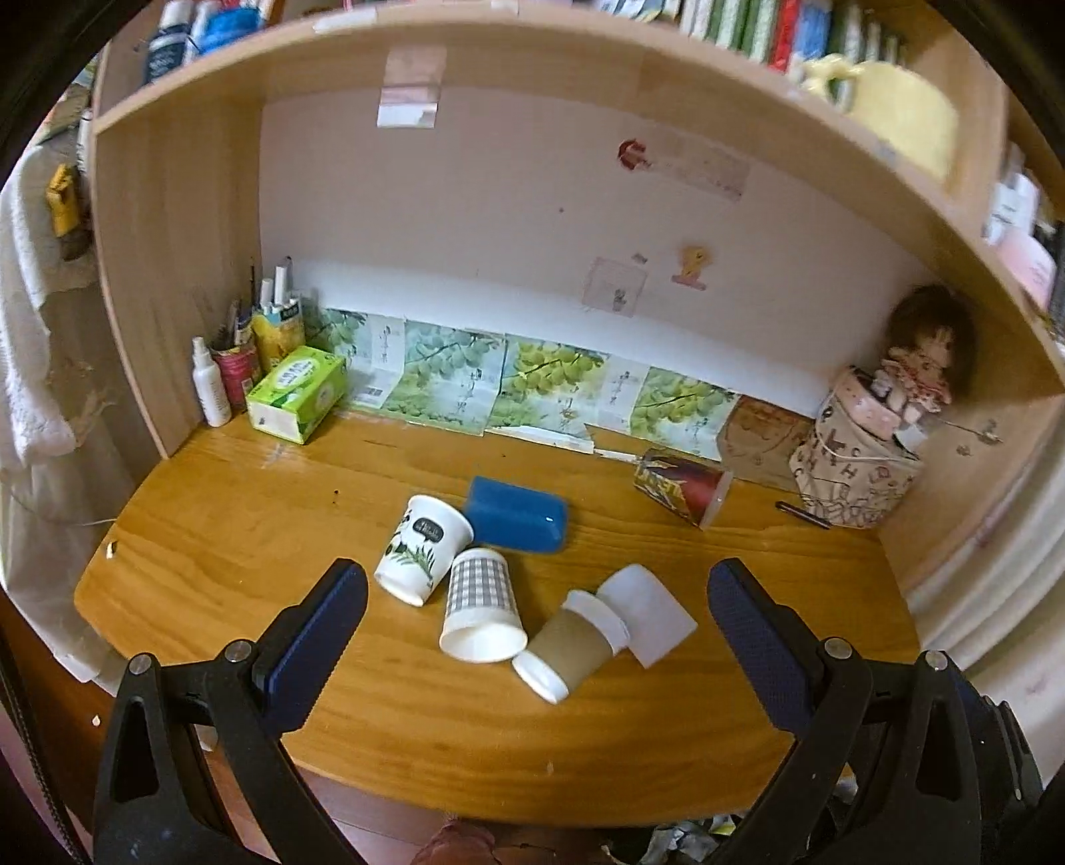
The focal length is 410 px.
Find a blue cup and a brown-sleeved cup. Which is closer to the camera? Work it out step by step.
Blue cup: at (516, 523), depth ~ 39.6 cm
Brown-sleeved cup: at (573, 646), depth ~ 29.4 cm
Depths: 29.4 < 39.6
Answer: brown-sleeved cup
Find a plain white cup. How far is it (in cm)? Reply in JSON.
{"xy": [649, 613], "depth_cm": 33.3}
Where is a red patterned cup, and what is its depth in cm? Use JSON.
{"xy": [683, 486], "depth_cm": 45.8}
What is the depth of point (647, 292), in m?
0.50
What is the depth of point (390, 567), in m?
0.32
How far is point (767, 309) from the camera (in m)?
0.48
